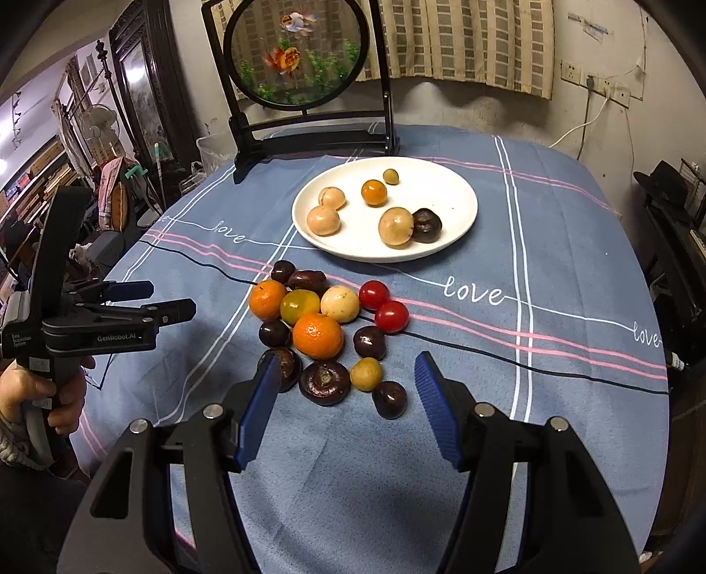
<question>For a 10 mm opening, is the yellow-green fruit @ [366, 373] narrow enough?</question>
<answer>no</answer>
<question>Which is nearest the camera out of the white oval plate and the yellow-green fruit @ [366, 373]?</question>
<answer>Closer: the yellow-green fruit</answer>
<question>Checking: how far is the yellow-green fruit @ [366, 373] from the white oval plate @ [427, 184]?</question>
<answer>~317 mm</answer>
